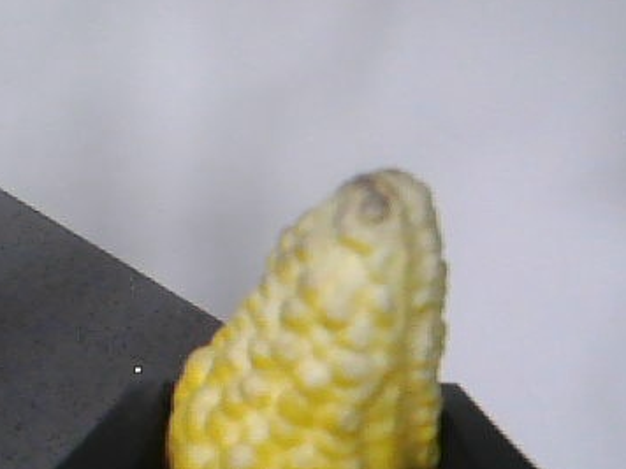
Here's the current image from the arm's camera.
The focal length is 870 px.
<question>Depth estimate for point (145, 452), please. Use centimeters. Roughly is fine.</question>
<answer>10 centimeters</answer>
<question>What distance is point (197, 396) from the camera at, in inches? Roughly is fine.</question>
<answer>4 inches</answer>
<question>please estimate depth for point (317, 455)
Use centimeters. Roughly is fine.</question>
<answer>9 centimeters</answer>
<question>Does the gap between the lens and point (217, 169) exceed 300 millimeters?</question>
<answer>yep</answer>
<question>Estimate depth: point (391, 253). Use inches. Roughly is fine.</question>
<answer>4 inches</answer>
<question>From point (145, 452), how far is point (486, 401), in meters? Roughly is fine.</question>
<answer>0.54 meters</answer>
